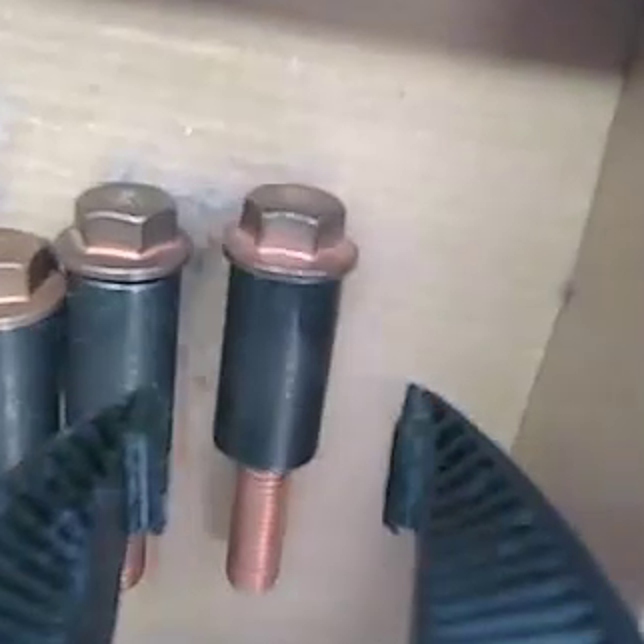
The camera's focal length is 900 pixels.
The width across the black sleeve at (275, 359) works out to 0.017 meters.
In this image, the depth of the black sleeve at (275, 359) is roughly 0.136 meters.
